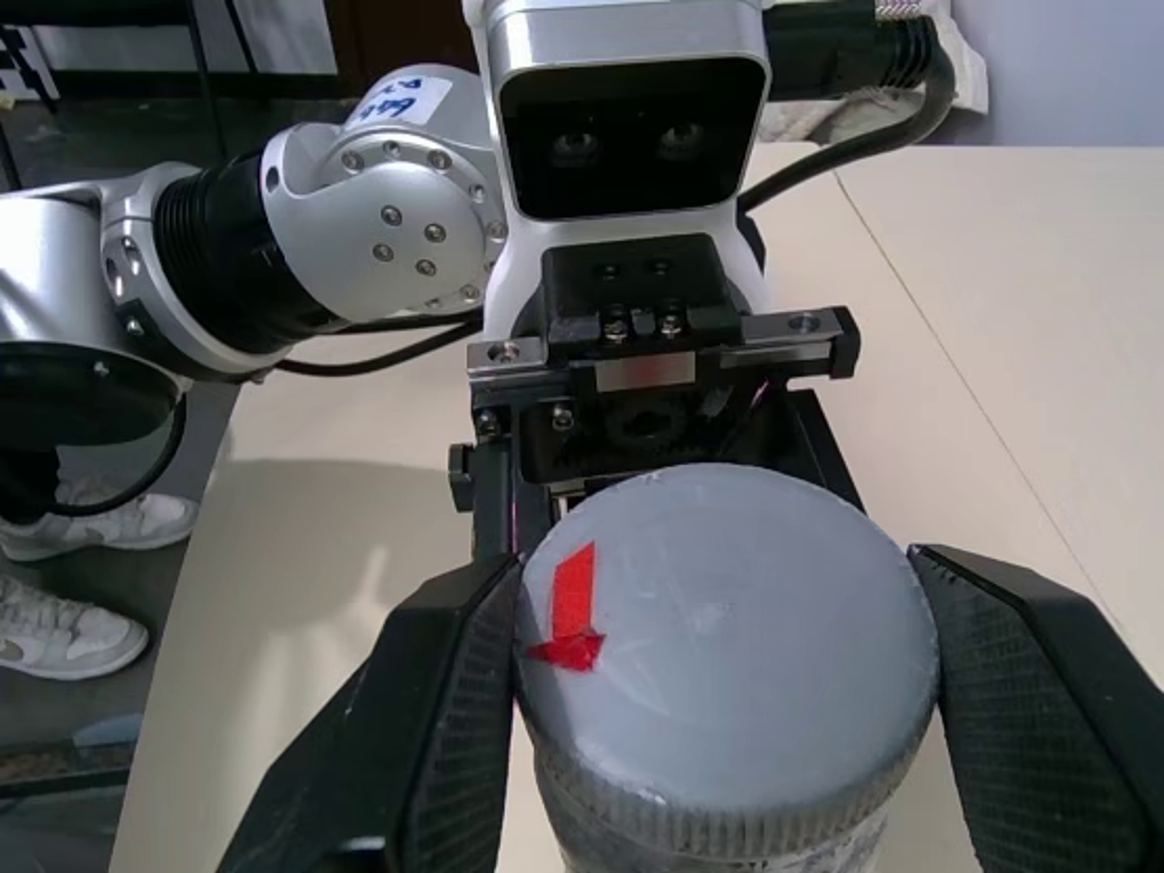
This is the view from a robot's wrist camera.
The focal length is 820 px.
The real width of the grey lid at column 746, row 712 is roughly 45 mm.
